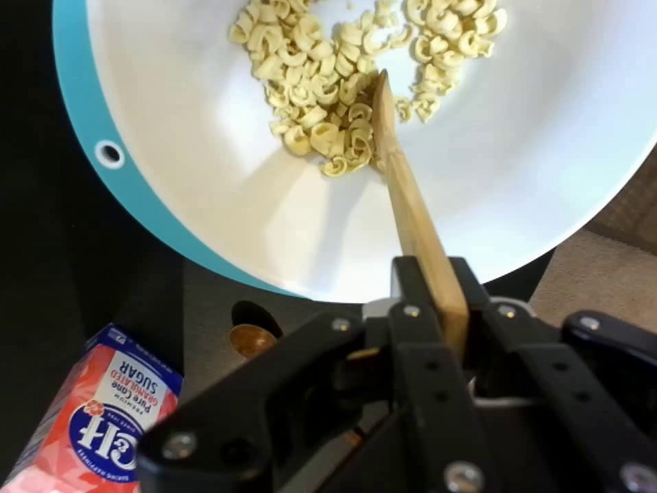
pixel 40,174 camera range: 424 mm
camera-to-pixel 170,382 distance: 504 mm
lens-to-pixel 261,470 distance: 79 mm
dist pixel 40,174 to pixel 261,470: 424 mm
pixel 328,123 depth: 350 mm
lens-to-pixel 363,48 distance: 341 mm
